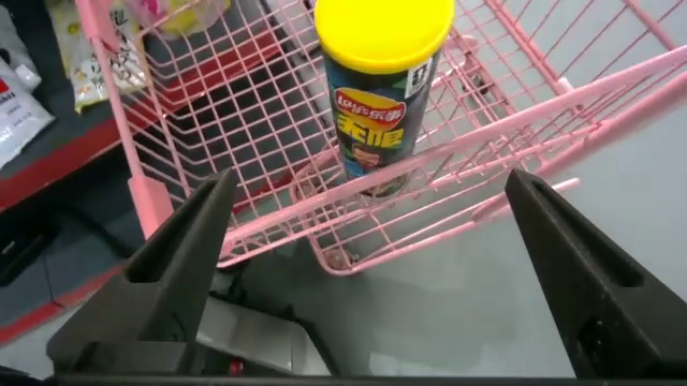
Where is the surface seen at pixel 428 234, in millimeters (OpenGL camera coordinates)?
(211, -101, -881)

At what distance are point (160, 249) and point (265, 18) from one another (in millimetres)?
532

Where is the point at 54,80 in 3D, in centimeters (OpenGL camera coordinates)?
(-48.1, 18.8, -59.2)

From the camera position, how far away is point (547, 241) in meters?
0.098

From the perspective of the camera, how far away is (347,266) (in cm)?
85.1

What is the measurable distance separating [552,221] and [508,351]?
0.869m

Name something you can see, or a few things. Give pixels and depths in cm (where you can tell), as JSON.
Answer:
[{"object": "pink wire", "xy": [215, 139]}, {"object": "can", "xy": [382, 87], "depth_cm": 18.6}]

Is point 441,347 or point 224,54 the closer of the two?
point 224,54

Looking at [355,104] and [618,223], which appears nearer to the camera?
[355,104]

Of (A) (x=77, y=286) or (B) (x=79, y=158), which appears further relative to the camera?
(A) (x=77, y=286)

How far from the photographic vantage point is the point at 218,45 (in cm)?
54.9

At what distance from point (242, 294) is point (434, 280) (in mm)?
484

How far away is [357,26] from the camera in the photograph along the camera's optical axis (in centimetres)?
17.7

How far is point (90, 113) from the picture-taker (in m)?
0.565

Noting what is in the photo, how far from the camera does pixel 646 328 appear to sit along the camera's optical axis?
66mm

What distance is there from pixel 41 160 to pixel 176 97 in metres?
0.241

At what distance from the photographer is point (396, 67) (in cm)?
17.1

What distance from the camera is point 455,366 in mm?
827
